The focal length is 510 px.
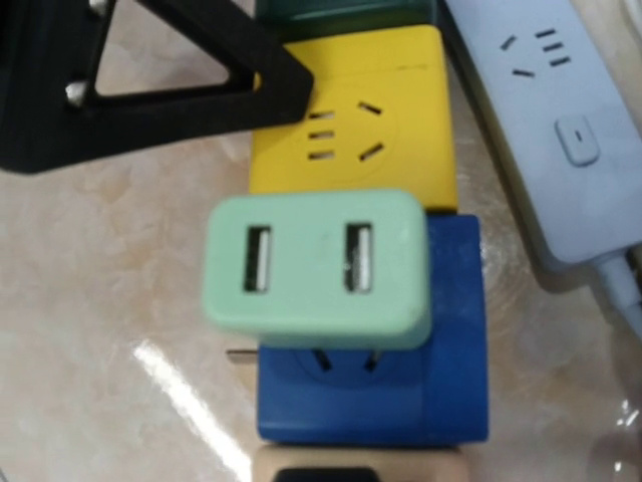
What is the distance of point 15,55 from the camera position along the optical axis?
93mm

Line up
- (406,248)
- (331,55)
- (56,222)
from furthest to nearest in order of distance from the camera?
(56,222)
(331,55)
(406,248)

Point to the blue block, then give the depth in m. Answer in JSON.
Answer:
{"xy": [451, 351], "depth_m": 0.121}

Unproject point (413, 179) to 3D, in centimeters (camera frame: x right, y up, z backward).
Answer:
(2.6, 1.6, -13.2)

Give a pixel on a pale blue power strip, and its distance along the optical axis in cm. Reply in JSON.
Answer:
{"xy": [562, 132], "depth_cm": 15.4}

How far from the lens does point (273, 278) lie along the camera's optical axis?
0.09 metres

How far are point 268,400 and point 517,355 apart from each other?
0.09 metres

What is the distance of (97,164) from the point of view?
0.778ft

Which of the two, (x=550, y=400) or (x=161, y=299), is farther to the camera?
(x=161, y=299)

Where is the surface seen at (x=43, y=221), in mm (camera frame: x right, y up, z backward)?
(-137, 10, -239)

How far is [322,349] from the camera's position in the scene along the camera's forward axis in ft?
0.42

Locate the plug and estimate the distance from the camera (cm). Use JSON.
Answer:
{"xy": [316, 265], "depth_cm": 8.8}

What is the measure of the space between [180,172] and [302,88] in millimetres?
102

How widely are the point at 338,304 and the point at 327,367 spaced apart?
5.0 cm

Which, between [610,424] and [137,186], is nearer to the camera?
[610,424]

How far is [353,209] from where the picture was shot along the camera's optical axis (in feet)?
0.29

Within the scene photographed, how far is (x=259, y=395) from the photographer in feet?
0.43

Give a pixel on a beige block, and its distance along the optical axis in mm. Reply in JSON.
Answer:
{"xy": [361, 465], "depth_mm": 120}

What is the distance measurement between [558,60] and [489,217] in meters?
0.06

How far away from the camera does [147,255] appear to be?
0.713 feet

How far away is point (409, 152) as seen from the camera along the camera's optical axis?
5.29 inches

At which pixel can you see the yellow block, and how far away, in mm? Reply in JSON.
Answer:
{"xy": [401, 111], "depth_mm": 138}
